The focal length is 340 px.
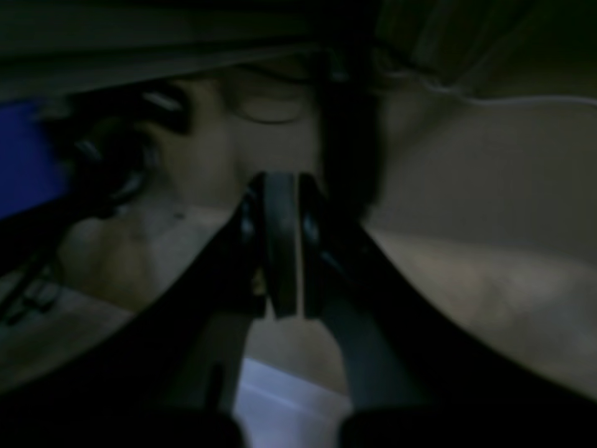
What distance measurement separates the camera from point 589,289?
2.109 ft

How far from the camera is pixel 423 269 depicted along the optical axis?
2.498 ft

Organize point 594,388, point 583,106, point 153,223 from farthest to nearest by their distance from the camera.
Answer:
point 153,223
point 594,388
point 583,106

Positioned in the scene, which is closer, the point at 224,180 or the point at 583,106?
the point at 583,106

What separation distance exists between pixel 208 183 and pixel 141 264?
20.03 inches

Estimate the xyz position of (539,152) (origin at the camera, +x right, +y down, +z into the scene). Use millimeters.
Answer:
(405, -121, 577)

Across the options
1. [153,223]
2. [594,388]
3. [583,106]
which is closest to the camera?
[583,106]

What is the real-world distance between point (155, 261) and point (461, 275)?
941 mm

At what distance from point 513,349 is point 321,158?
0.603 m

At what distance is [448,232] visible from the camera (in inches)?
27.63

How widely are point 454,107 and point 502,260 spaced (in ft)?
1.046

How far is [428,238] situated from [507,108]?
281mm

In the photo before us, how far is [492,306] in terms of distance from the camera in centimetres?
73.7

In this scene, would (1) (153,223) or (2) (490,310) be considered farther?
(1) (153,223)

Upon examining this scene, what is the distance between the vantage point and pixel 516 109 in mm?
561

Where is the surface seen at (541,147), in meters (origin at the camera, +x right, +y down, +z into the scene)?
(0.406, -0.127, 0.573)

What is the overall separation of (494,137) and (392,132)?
6.84 inches

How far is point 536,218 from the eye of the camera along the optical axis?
24.60 inches

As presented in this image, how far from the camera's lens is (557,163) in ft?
1.883

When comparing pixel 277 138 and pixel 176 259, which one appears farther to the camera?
pixel 176 259

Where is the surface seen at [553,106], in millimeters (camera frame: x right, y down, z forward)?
(403, -185, 541)

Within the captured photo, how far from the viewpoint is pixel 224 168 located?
2.785 ft

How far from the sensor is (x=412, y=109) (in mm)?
620
